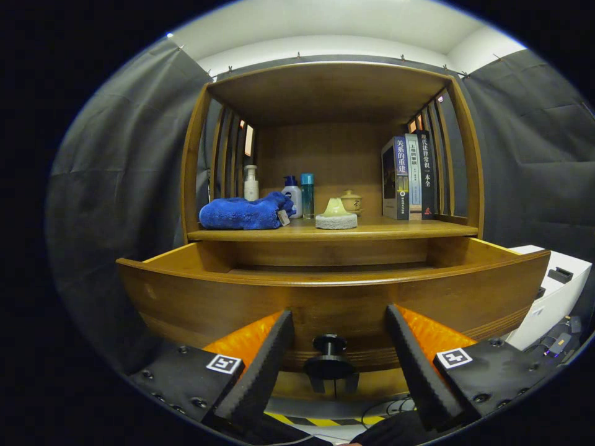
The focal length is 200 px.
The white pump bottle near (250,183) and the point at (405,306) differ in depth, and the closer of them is the point at (405,306).
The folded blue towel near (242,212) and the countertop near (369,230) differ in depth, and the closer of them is the countertop.
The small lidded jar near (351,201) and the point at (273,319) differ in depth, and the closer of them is the point at (273,319).
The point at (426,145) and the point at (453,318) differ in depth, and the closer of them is the point at (453,318).
